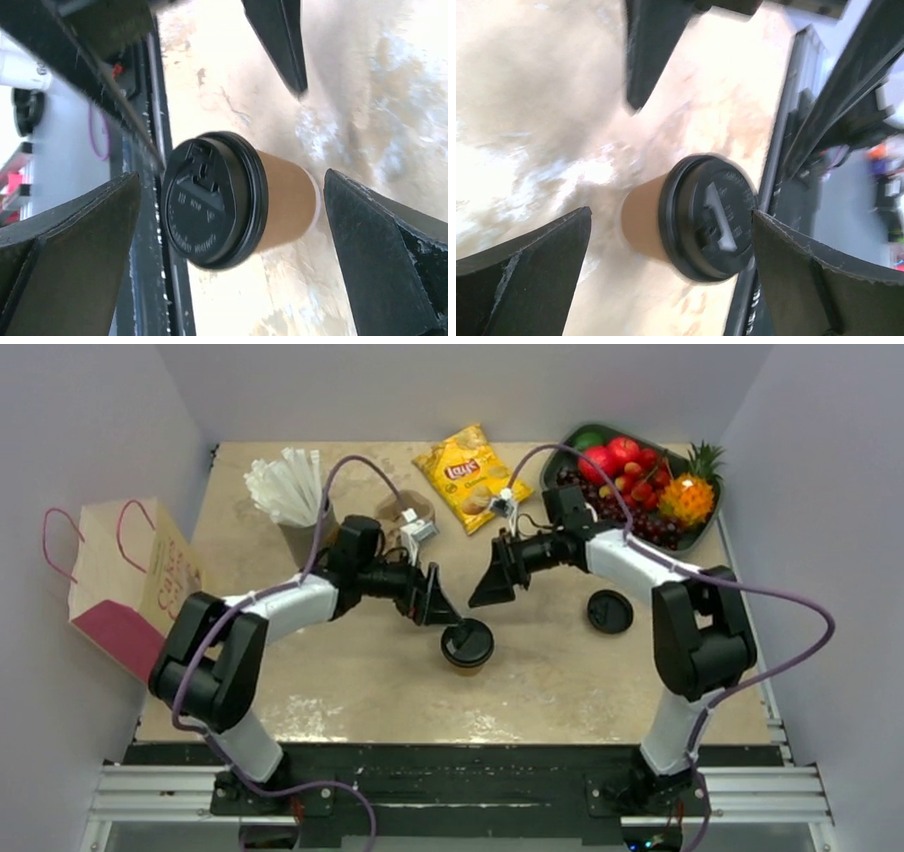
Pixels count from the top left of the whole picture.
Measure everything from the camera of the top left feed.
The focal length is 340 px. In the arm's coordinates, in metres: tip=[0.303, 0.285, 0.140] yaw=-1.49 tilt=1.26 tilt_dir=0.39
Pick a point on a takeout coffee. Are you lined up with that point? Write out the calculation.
Takeout coffee: pixel (239, 200)
Where the gripper would land if lowered vertically: (360, 195)
Gap right in the image ≈ -0.025 m
Gap up in the image ≈ -0.007 m
Image right, in the arm's axes = (cos(yaw), sin(yaw)) = (cos(-1.49), sin(-1.49)) = (0.081, -0.997)
Image up, in the arm's axes = (-sin(yaw), cos(yaw)) = (0.997, 0.081)
Move = gap right × image right + gap up × image up = -0.025 × (0.081, -0.997) + (-0.007) × (0.997, 0.081) = (-0.009, 0.024) m
Goal = tip + move = (0.303, 0.285) + (-0.009, 0.024) = (0.294, 0.309) m
Length of the move = √((-0.009)² + 0.024²) = 0.026 m
Lined up (within 0.02 m)? 0.026 ≥ 0.02, so no
